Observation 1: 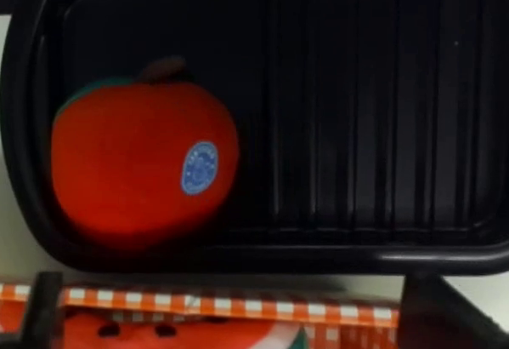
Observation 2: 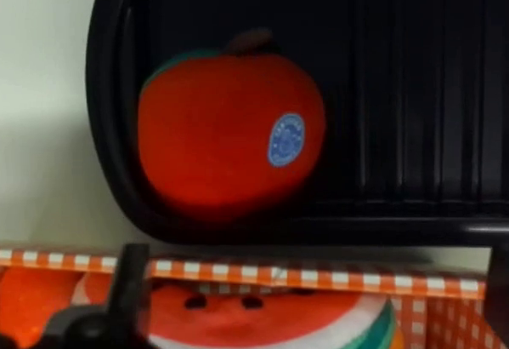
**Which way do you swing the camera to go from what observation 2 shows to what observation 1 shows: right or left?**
right

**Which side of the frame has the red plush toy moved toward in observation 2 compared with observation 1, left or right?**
right

